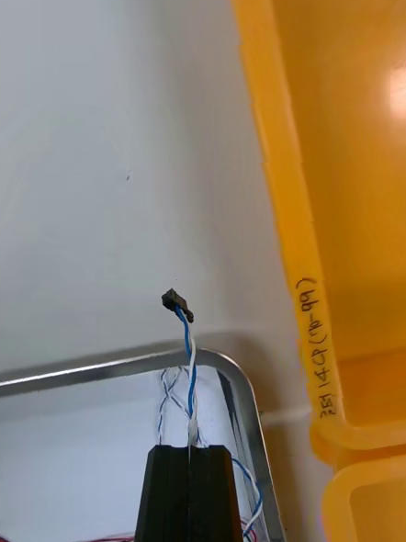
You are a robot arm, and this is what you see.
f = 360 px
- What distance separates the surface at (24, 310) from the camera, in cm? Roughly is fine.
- That's 26 cm.
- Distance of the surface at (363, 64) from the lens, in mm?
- About 215 mm from the camera.
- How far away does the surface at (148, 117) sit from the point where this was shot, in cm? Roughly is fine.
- About 23 cm.
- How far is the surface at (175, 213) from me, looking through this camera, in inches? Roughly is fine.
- Looks like 9 in.
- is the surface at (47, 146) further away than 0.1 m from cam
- Yes
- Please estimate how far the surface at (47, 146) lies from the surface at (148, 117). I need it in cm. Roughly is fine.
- My estimate is 7 cm.
